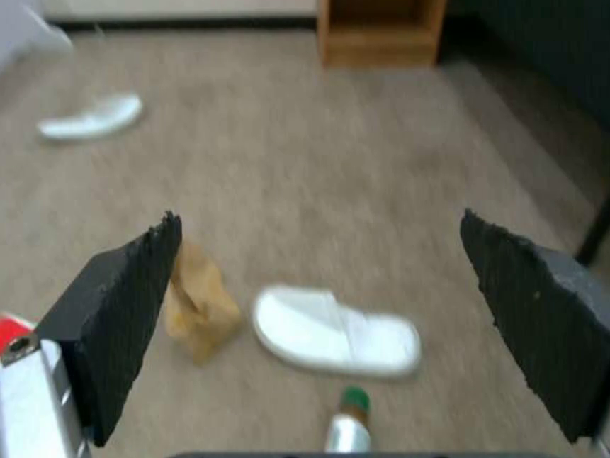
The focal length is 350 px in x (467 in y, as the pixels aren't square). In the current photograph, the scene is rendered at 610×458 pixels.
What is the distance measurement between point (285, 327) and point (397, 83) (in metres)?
0.837

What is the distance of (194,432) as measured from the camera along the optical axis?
47.4cm

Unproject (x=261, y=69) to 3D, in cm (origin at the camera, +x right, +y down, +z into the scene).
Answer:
(-15.3, -42.5, 121.3)

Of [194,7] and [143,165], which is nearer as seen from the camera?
[143,165]

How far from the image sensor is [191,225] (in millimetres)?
727

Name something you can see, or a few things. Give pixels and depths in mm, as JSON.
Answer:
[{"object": "brown paper bag", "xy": [199, 305], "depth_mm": 562}]

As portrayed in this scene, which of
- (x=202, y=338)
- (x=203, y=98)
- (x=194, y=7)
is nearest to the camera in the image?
(x=202, y=338)

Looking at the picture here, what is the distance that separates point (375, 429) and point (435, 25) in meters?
1.081

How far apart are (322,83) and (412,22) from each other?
433mm

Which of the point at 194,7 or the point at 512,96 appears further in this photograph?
the point at 194,7

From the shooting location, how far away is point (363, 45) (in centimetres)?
120.0

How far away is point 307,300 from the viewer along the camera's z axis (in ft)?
1.902

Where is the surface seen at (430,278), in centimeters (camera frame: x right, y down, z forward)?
(23.4, 7.0, 64.8)

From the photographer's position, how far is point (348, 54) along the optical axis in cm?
121.5

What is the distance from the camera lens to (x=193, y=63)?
1.232 metres

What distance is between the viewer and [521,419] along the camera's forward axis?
49.4 cm

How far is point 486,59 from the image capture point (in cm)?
126.4

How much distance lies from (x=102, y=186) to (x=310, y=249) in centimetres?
51.4
